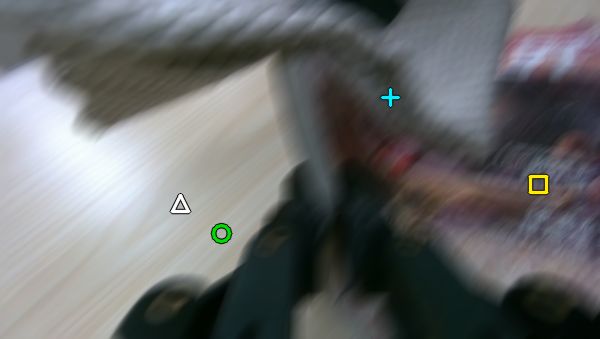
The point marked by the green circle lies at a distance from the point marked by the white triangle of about 39 mm.
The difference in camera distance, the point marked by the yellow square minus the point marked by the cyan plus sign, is 71 mm.
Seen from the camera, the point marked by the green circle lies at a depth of 176 mm.
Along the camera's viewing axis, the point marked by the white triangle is 194 mm out.
